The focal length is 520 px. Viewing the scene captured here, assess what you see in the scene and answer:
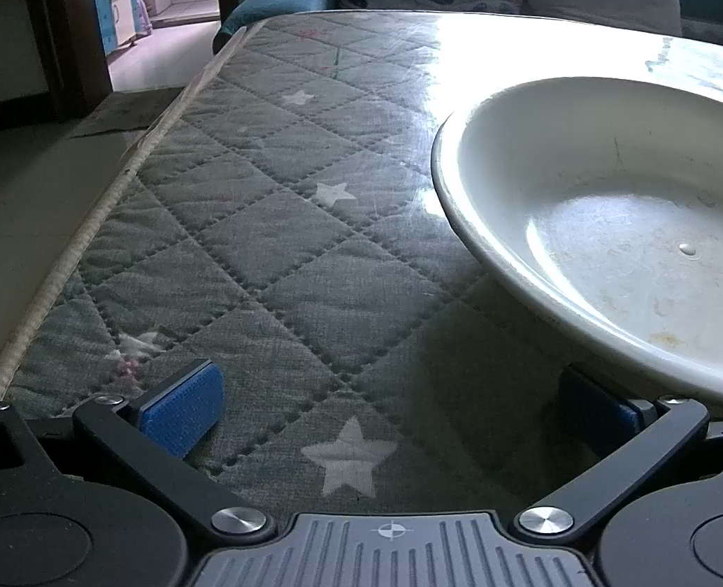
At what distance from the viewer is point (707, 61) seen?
421 mm

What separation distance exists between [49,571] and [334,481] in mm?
94

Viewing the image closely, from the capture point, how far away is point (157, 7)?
10.407ft

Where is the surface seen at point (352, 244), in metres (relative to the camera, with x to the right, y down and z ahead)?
(-0.004, -0.020, 0.211)

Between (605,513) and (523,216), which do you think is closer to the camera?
(605,513)

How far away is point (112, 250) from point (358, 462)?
0.482ft

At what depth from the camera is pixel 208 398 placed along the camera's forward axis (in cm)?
14.2

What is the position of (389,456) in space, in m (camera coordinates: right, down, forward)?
(0.007, 0.046, 0.141)

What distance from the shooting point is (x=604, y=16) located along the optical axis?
4.519 ft

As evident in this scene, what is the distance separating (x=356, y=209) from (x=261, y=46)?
283mm

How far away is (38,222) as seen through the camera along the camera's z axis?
140.0 cm

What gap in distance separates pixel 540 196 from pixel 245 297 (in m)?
0.133

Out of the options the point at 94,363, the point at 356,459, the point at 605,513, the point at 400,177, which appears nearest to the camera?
the point at 605,513

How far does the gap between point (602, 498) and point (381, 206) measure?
0.180m

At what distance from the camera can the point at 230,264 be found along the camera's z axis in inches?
8.05

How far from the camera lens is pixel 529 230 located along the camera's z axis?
0.204 m

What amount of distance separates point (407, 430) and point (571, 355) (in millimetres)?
61

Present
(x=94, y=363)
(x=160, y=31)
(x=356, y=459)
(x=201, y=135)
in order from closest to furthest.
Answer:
(x=356, y=459) → (x=94, y=363) → (x=201, y=135) → (x=160, y=31)

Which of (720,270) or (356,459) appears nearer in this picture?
(356,459)

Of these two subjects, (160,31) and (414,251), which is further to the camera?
(160,31)

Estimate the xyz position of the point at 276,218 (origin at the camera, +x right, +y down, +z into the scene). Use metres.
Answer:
(-0.037, -0.033, 0.226)

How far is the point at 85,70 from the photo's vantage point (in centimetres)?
188.7

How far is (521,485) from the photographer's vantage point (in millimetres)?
131
